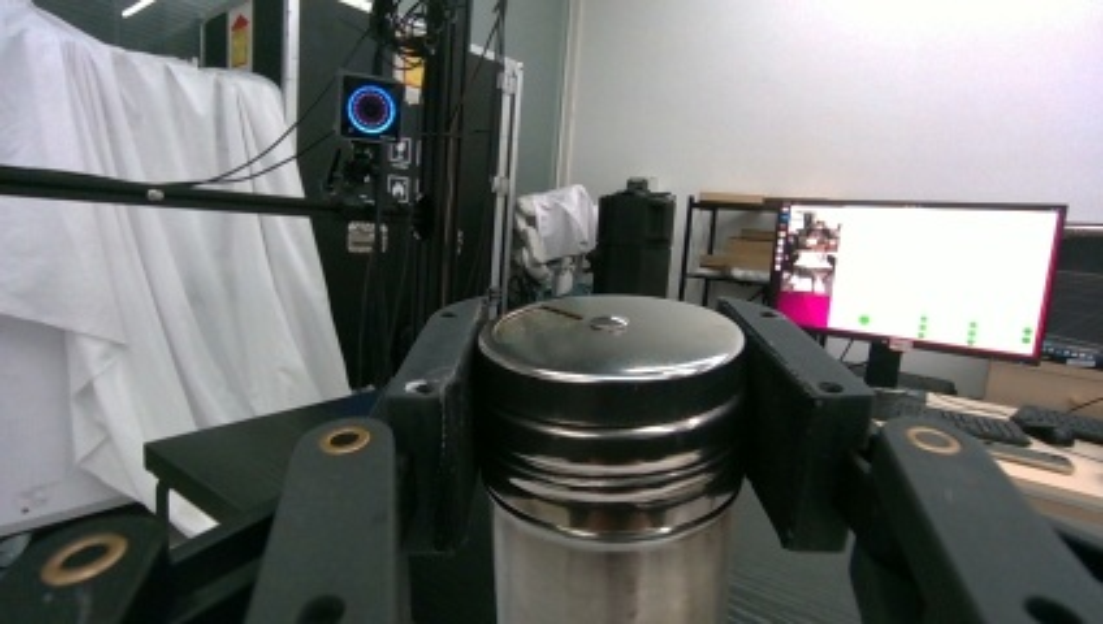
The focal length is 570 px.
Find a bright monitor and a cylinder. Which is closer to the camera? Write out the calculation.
Bright monitor: at (909, 276), depth ≈ 139.2 cm
Cylinder: at (610, 370), depth ≈ 7.6 cm
Comparison: 7.6 < 139.2
Closer to the camera: cylinder
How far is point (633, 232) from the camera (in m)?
2.46
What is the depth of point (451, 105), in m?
1.40
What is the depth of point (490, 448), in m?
0.08
